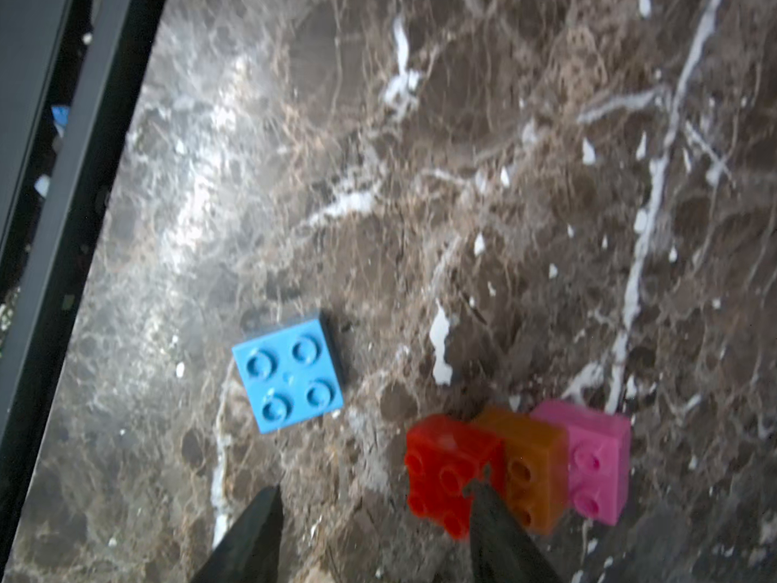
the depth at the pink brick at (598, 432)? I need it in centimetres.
Around 13.3 centimetres.

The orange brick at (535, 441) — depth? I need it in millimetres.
Around 132 millimetres.

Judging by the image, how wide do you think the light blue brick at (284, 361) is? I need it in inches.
Around 1.3 inches.

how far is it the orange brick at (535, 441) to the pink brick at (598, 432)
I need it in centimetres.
Around 2.3 centimetres.

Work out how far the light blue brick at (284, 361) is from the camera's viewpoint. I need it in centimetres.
Around 13.0 centimetres.

